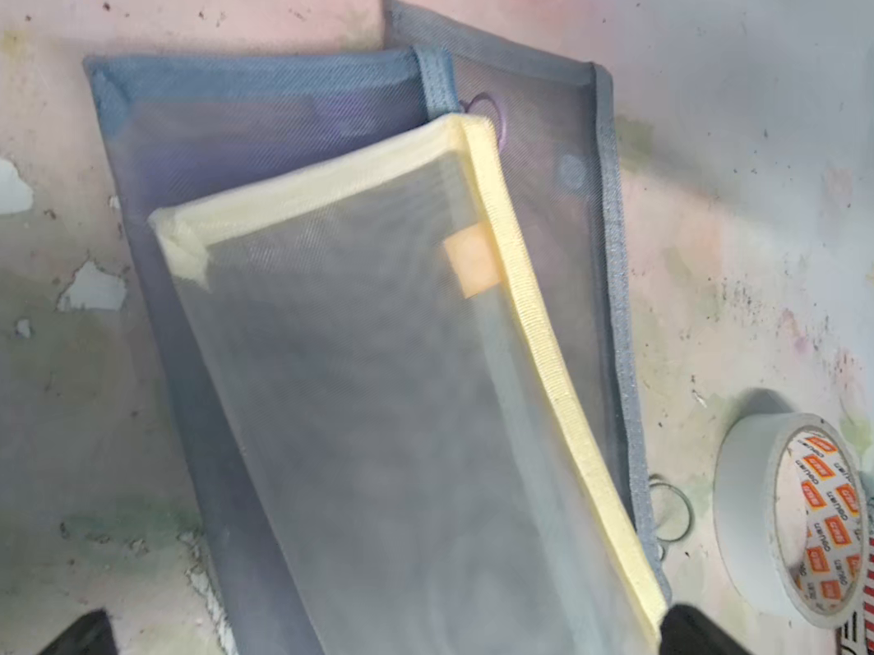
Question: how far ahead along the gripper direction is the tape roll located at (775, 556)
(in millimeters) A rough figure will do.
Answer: 108 mm from the fingertips.

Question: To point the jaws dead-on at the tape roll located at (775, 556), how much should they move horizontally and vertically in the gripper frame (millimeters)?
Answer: Move the gripper 172 mm to the right and 116 mm down.

